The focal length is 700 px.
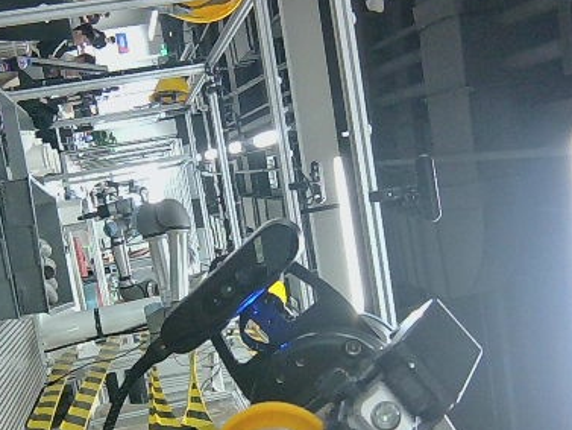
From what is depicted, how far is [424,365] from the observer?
9.51 inches

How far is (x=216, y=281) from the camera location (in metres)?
0.345

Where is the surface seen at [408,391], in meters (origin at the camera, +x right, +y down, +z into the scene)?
(0.041, 0.059, 0.238)

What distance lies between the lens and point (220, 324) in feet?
1.128

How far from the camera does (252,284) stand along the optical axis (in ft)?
1.118

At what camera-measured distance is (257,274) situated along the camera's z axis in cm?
34.1

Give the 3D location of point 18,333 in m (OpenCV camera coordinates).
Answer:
(-0.889, 0.392, 2.255)

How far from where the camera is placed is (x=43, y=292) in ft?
6.101

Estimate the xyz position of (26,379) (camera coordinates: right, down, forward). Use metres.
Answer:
(-0.850, 0.536, 2.211)

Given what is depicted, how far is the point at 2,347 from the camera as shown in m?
1.978

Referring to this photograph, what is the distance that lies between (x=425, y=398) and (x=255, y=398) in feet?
0.341

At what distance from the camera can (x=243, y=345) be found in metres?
0.350

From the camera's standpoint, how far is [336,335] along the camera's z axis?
1.050ft

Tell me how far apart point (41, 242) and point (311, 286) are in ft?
5.770
